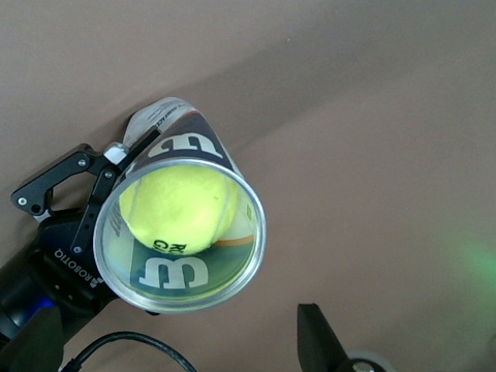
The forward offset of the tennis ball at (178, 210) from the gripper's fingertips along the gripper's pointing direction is 6.3 cm.
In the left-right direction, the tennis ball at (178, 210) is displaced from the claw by 0.5 cm to the left.
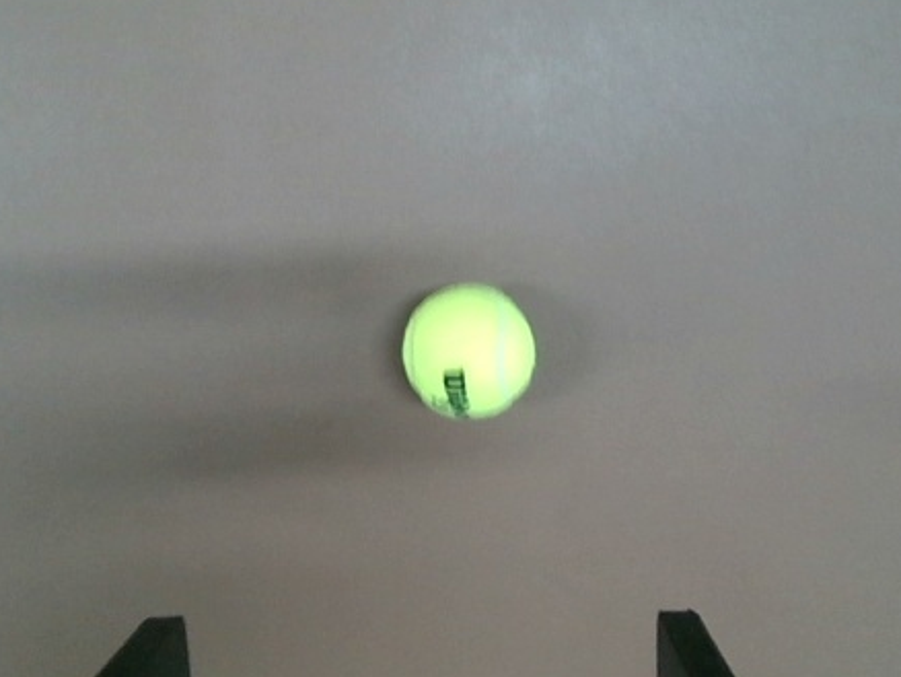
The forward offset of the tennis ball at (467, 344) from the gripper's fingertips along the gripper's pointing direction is 22.8 cm.
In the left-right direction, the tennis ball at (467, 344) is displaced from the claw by 0.9 cm to the right.
